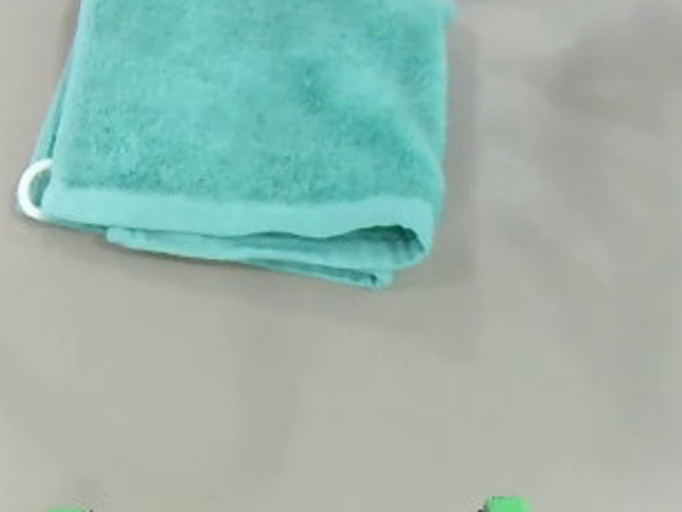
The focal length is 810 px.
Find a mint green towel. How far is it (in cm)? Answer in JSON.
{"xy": [251, 108], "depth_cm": 39.4}
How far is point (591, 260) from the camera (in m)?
0.41
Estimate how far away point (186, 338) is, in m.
0.37
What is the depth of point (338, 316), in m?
0.38
